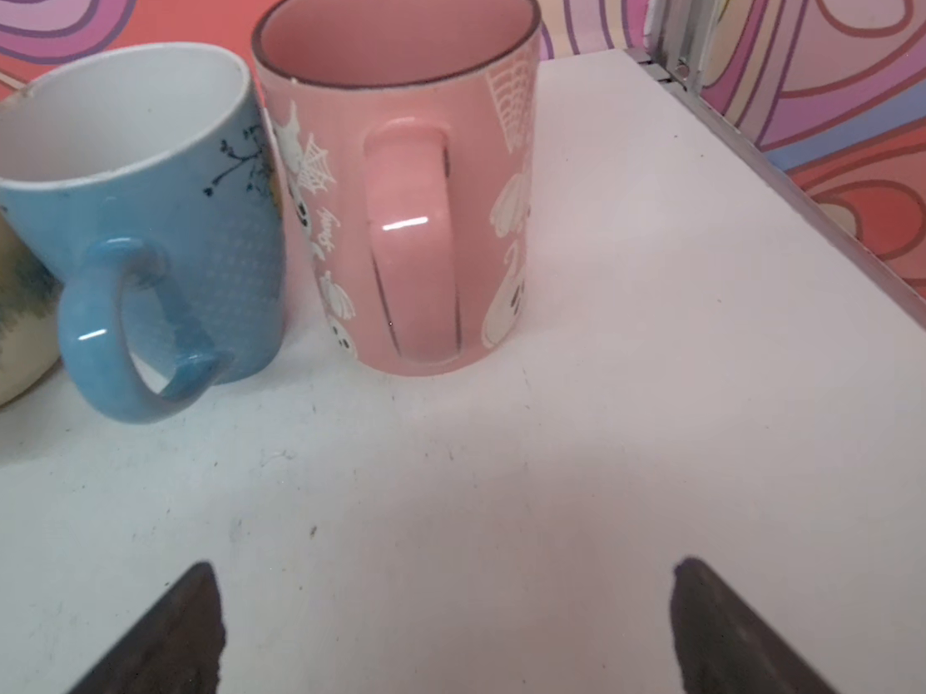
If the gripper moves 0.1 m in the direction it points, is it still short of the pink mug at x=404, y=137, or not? No.
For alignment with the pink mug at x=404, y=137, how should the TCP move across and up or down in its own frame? Left: 0.006 m, then up: 0.054 m.
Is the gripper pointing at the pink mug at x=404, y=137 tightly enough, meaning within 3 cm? No.
